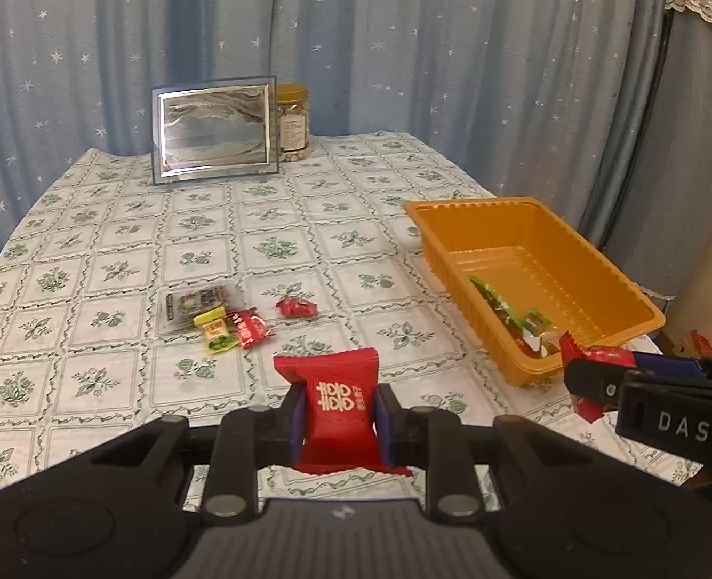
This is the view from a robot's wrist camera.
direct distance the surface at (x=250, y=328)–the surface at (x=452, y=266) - 7.8 in
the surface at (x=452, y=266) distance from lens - 14.7 in
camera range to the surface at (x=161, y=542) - 1.8 in
